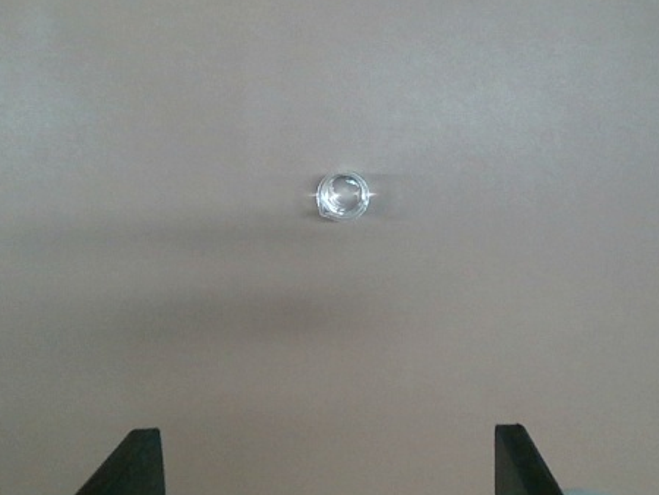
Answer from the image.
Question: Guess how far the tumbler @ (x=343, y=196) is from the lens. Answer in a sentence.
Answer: It's roughly 60.6 cm from the lens.

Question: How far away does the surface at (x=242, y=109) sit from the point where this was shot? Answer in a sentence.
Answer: The camera is 59.8 cm from the surface at (x=242, y=109).

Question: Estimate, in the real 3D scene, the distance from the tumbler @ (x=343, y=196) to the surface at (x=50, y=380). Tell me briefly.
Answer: Around 39.3 cm.

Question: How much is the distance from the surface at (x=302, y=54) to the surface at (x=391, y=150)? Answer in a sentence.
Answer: They're about 13.5 cm apart.

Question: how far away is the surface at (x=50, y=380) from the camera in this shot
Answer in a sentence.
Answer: That's 66.6 cm.

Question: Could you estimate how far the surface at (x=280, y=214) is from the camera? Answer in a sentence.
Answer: The surface at (x=280, y=214) sits about 61.4 cm away.

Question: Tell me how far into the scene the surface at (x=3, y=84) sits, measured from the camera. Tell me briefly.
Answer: Maybe 61.3 cm.

